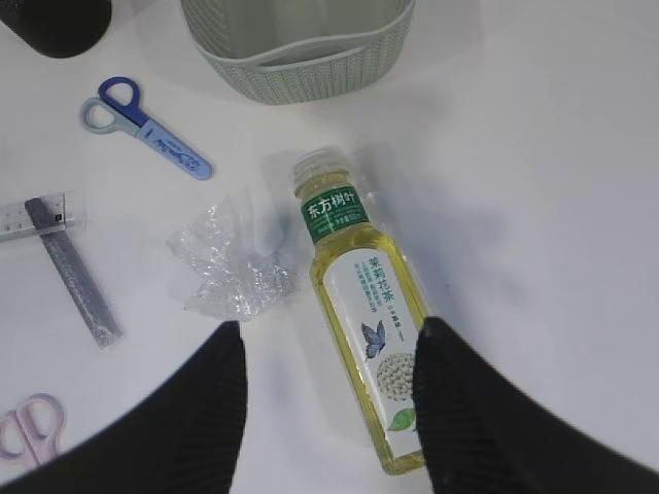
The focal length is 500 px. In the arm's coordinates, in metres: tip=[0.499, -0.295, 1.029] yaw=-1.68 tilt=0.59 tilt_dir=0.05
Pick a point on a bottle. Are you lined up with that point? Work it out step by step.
Bottle: pixel (369, 295)
Going straight down, the gripper lands at: (354, 317)
Error right in the image ≈ 0.010 m
Error up in the image ≈ 0.012 m
Image right, in the arm's axes = (cos(yaw), sin(yaw)) = (cos(-1.68), sin(-1.68)) = (-0.109, -0.994)
Image up, in the arm's axes = (-sin(yaw), cos(yaw)) = (0.994, -0.109)
Move = error right · image right + error up · image up = 0.010 · (-0.109, -0.994) + 0.012 · (0.994, -0.109) = (0.011, -0.011) m
Target = tip + move = (0.499, -0.295) + (0.011, -0.011) = (0.510, -0.306) m
Length of the move = √(0.011² + (-0.011)²) = 0.016 m
Lined up (within 0.02 m)? 0.016 < 0.02, so yes
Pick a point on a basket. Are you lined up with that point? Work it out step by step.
Basket: pixel (282, 51)
Going straight down, the gripper lands at: (354, 317)
Error right in the image ≈ -0.038 m
Error up in the image ≈ 0.157 m
Image right, in the arm's axes = (cos(yaw), sin(yaw)) = (cos(-1.68), sin(-1.68)) = (-0.109, -0.994)
Image up, in the arm's axes = (-sin(yaw), cos(yaw)) = (0.994, -0.109)
Move = error right · image right + error up · image up = -0.038 · (-0.109, -0.994) + 0.157 · (0.994, -0.109) = (0.160, 0.021) m
Target = tip + move = (0.499, -0.295) + (0.160, 0.021) = (0.659, -0.274) m
Length of the move = √(0.160² + 0.021²) = 0.161 m
Lined up (within 0.02 m)? 0.161 ≥ 0.02, so no
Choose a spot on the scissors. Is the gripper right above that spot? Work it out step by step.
Scissors: pixel (131, 120)
Going straight down, the gripper lands at: (354, 317)
Error right in the image ≈ -0.178 m
Error up in the image ≈ 0.156 m
Image right, in the arm's axes = (cos(yaw), sin(yaw)) = (cos(-1.68), sin(-1.68)) = (-0.109, -0.994)
Image up, in the arm's axes = (-sin(yaw), cos(yaw)) = (0.994, -0.109)
Move = error right · image right + error up · image up = -0.178 · (-0.109, -0.994) + 0.156 · (0.994, -0.109) = (0.174, 0.160) m
Target = tip + move = (0.499, -0.295) + (0.174, 0.160) = (0.673, -0.135) m
Length of the move = √(0.174² + 0.160²) = 0.236 m
Lined up (within 0.02 m)? 0.236 ≥ 0.02, so no
